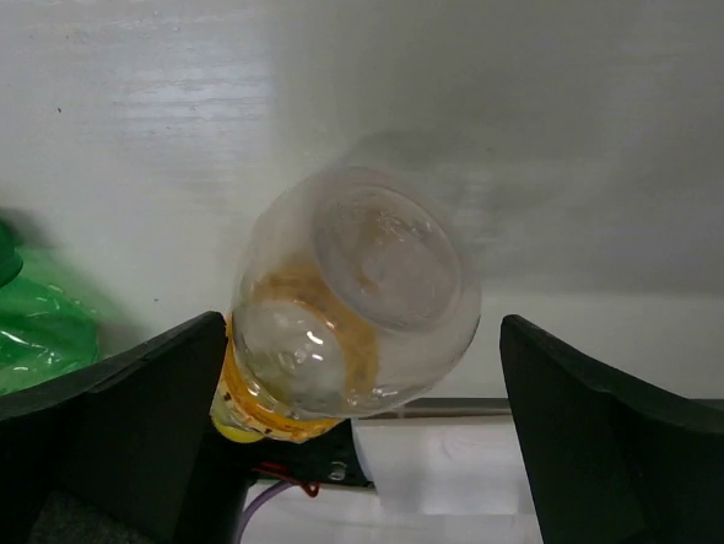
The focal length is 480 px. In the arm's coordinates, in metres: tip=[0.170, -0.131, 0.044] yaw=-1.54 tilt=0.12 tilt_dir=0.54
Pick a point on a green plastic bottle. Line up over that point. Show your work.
Green plastic bottle: at (37, 335)
Where the gripper would land: (369, 250)
Error right in the image ≈ -0.134 m
Error up in the image ≈ -0.038 m
Image right, in the arm's axes = (cos(yaw), sin(yaw)) = (cos(-1.54), sin(-1.54)) = (0.031, -1.000)
Image up, in the arm's axes = (-sin(yaw), cos(yaw)) = (1.000, 0.031)
Move = error right × image right + error up × image up = -0.134 × (0.031, -1.000) + (-0.038) × (1.000, 0.031) = (-0.042, 0.133) m
Goal = tip + move = (0.170, -0.131) + (-0.042, 0.133) = (0.128, 0.002) m
Distance to move = √((-0.042)² + 0.133²) = 0.139 m
Lined up already (within 0.02 m)? 0.139 ≥ 0.02, so no
